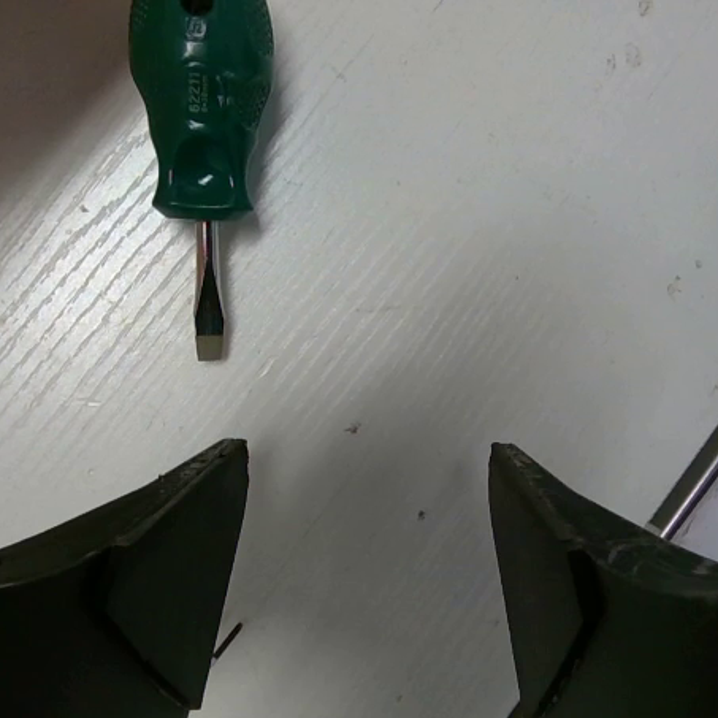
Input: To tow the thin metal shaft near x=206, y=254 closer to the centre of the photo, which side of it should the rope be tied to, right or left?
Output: Right
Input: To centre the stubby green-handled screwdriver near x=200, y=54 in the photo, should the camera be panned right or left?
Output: Left
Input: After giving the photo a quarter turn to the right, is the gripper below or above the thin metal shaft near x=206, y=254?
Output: Below
